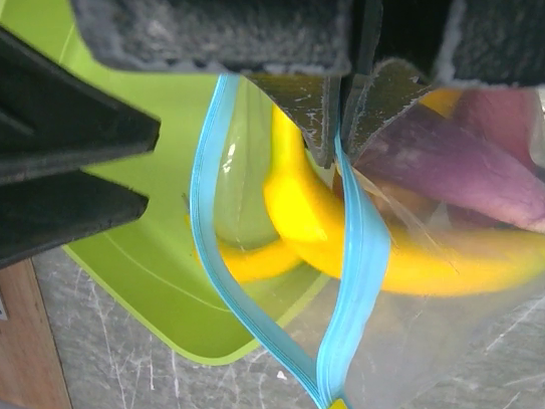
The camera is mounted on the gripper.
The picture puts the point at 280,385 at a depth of 19.5 inches.
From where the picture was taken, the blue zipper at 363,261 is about 5.2 inches away.
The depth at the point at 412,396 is 16.6 inches.
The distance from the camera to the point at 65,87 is 5.6 inches.
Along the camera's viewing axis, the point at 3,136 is 5.1 inches out.
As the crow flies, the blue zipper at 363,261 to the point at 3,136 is 4.3 inches.
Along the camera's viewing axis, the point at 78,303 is 23.7 inches out.
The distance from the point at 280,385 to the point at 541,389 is 10.6 inches.
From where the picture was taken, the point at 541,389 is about 14.3 inches away.
